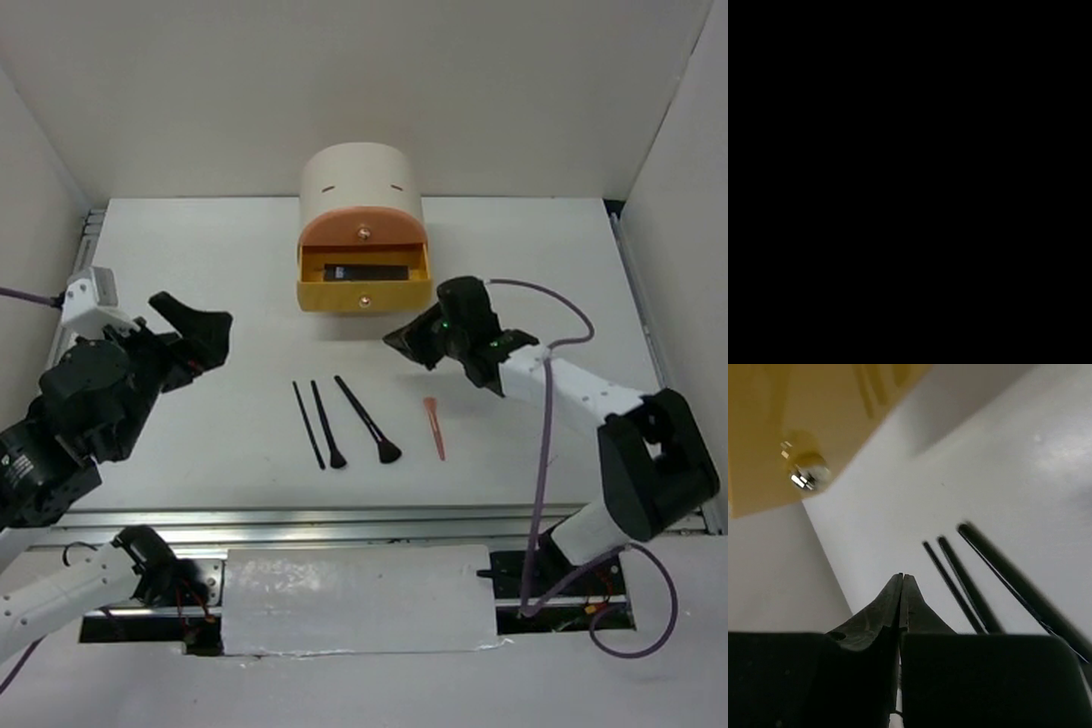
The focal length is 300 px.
(1) Is pixel (1073, 434) in excess of 40 cm from the lens? Yes or no?
Solution: No.
(2) Which would the camera see as farther away: pixel (788, 622) or pixel (954, 539)?
Solution: pixel (788, 622)
(3) What distance separates the drawer knob at pixel (806, 473) from pixel (995, 462)? Answer in cm. A rough figure will do. Just the number.
Solution: 14
(4) What's the depth to the drawer knob at pixel (806, 473)? Answer in cm. A rough figure will do. Just the number.
Solution: 16
(5) Looking at this photo, would you say pixel (928, 636) is nearer to the camera than pixel (980, 527)? Yes or no?
Solution: Yes.
(6) the depth at pixel (995, 462)? Answer in cm. A rough figure will do. Just the number.
Solution: 23
(7) Distance, pixel (943, 383) to pixel (980, 527)? Answer in cm. A rough figure will do. Just the number.
Solution: 13
(8) Is pixel (943, 383) less than 10 cm from the camera? Yes or no?
Solution: No.
